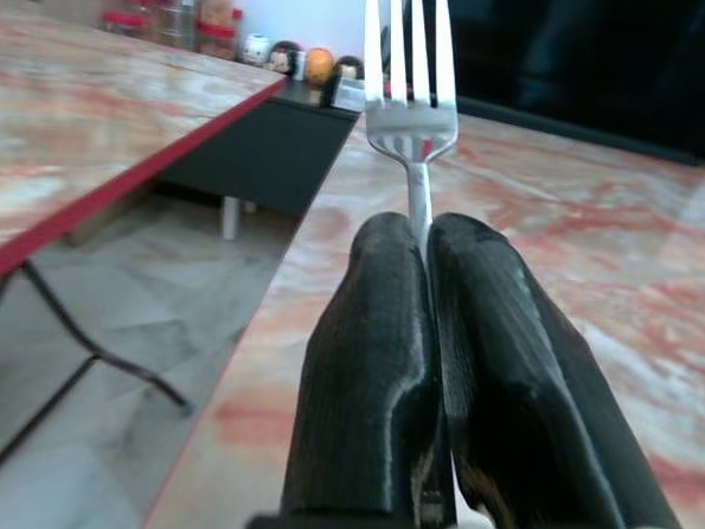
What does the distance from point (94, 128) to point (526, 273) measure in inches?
18.27

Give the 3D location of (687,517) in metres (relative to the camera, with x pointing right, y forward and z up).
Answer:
(0.134, 0.191, -0.101)

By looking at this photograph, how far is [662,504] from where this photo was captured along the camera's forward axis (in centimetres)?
6.7

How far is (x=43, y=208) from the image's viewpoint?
28.7 cm

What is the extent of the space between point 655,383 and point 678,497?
8.3cm

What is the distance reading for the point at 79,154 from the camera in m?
0.370

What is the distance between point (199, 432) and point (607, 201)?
23.62 inches

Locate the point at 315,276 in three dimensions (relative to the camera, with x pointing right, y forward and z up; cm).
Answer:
(-2.3, 29.0, -0.8)

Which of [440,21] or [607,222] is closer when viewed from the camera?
[440,21]

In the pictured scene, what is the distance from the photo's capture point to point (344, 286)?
0.247ft

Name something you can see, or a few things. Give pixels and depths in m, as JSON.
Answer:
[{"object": "silver fork", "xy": [412, 121], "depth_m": 0.124}]

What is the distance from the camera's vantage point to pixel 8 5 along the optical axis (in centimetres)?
101.0

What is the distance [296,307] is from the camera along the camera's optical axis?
260 millimetres

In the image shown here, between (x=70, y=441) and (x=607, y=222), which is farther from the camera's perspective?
(x=70, y=441)

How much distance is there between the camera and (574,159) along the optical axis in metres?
0.823

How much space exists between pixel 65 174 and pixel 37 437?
0.782 meters

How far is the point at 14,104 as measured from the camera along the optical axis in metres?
0.438
